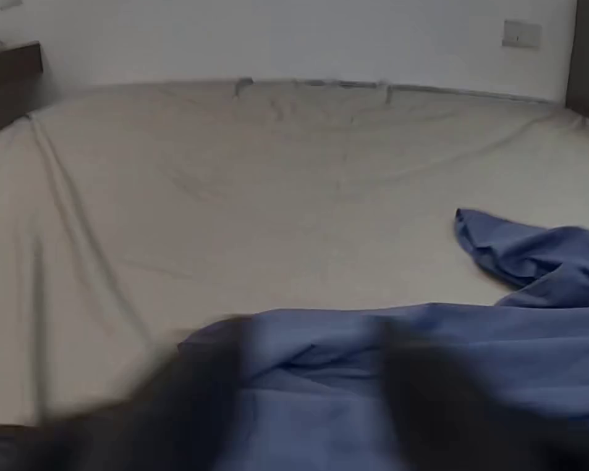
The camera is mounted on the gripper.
What's the depth to pixel (204, 147)? Tell me briefly. Pixel (204, 147) sits about 63.7 cm away.
What's the depth to pixel (389, 107)? Tell me briefly. Pixel (389, 107) sits about 87.8 cm away.
What's the depth to pixel (239, 71)? Tell me briefly. Pixel (239, 71) sits about 115.2 cm away.
What's the depth to pixel (445, 55)? Tell me briefly. Pixel (445, 55) sits about 105.1 cm away.
